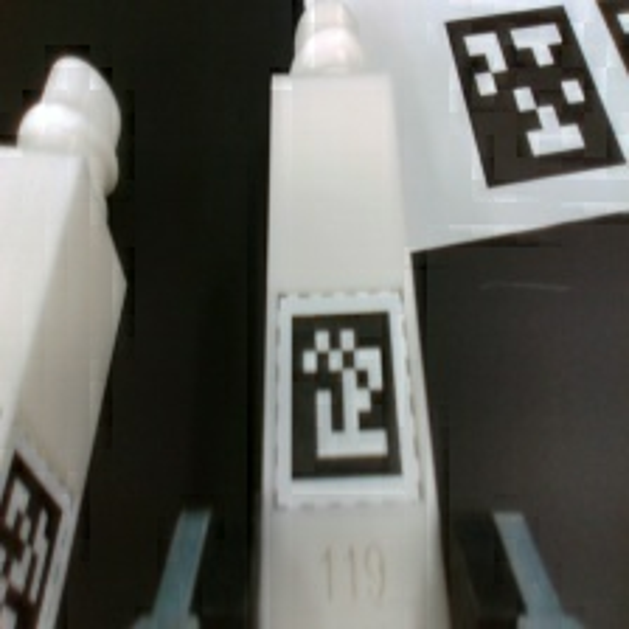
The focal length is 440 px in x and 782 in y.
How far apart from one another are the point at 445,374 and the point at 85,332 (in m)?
0.09

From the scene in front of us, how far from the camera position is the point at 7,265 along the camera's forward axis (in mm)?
94

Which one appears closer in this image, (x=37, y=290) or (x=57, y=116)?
(x=37, y=290)

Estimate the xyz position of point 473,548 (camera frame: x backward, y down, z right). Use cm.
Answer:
(-7.7, 2.3, 2.7)

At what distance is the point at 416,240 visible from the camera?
0.14m

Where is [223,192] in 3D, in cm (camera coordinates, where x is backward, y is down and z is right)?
(-14.4, -2.1, -3.1)

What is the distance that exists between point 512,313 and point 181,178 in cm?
10.6

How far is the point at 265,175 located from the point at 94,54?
75mm

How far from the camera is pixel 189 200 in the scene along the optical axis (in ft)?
0.47

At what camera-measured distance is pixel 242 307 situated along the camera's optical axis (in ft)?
0.42

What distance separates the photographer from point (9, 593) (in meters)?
0.09

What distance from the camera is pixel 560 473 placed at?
113mm

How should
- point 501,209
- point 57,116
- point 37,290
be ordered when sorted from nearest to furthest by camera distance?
point 37,290
point 57,116
point 501,209

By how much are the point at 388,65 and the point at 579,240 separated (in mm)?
72

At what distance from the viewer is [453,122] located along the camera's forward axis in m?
0.15

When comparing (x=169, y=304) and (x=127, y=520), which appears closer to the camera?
(x=127, y=520)

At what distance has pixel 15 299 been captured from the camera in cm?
9.2

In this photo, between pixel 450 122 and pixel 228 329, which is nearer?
pixel 228 329

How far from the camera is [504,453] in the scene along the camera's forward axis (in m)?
0.12

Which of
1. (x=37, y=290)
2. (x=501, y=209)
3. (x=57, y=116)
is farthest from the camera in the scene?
(x=501, y=209)

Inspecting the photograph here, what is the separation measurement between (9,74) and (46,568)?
0.12 metres

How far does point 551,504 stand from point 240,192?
10.2 centimetres

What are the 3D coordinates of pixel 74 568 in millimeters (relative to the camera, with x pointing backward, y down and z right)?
(-105, 35, -58)
